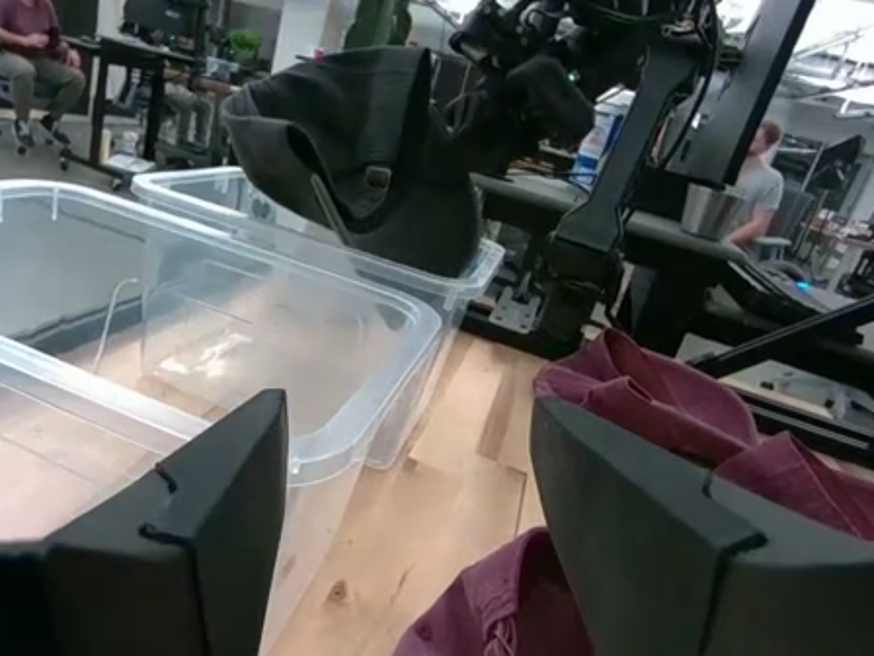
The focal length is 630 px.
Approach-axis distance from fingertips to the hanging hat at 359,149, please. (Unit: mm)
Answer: 325 mm
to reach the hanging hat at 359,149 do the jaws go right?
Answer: no
